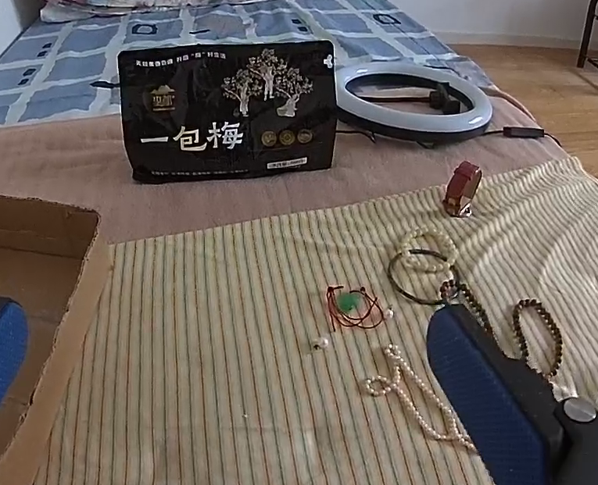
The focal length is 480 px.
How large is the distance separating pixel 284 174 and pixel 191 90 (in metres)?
0.145

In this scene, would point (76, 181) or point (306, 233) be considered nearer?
point (306, 233)

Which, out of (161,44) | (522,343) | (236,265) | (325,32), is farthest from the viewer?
(325,32)

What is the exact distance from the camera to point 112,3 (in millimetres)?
1028

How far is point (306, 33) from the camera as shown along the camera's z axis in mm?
961

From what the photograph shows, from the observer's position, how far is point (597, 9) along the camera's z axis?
1667 mm

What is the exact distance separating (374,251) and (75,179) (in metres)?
0.350

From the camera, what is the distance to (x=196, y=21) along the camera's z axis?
1006 mm

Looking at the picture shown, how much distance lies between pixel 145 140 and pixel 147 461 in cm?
33.2

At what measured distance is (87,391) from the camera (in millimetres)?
327

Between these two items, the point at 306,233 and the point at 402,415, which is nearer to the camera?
the point at 402,415

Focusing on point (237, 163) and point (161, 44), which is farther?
point (161, 44)

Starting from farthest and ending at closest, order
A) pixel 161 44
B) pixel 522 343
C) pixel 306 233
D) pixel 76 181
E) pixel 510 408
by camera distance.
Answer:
pixel 161 44, pixel 76 181, pixel 306 233, pixel 522 343, pixel 510 408

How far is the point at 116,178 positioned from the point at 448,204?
374 mm

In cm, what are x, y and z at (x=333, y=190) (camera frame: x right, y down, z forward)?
(3.8, -5.7, 53.3)

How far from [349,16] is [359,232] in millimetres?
823

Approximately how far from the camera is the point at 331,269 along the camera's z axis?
44.0 centimetres

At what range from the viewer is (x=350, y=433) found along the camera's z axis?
324 millimetres

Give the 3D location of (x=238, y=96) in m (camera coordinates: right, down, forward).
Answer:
(-0.064, -0.156, 0.497)

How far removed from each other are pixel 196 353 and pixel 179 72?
11.44 inches

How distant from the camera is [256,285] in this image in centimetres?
42.2

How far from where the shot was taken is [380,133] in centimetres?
60.3

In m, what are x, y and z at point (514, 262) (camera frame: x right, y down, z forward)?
(0.219, 0.026, 0.454)
